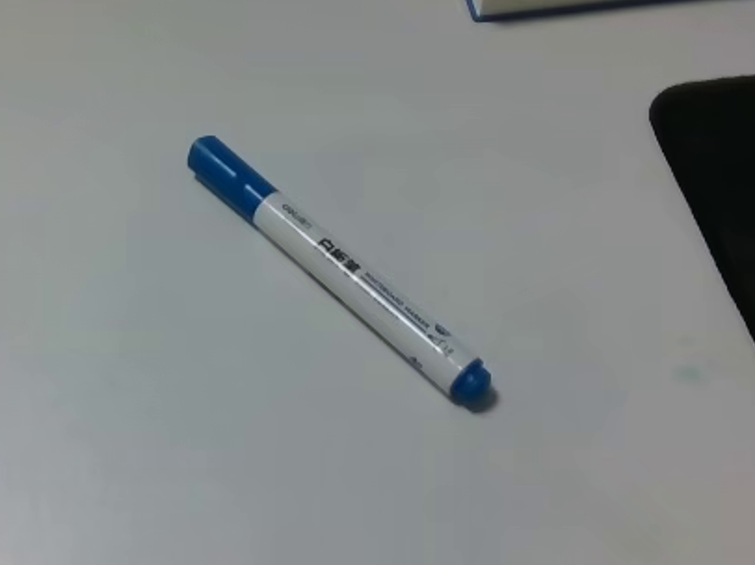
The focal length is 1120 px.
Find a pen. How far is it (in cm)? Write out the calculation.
Position in the image: (367, 292)
Opposite edges: (194, 143), (485, 395)
Span in pixels = √((485 - 194)² + (395 - 143)²) = 385 px
True span ≈ 13.9 cm
Depth = focal length · true span / span in pixels = 1120 · 13.9 / 385 = 40.4 cm
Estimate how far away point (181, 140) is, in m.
0.430
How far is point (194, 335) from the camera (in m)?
0.385
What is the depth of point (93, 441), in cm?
36.3
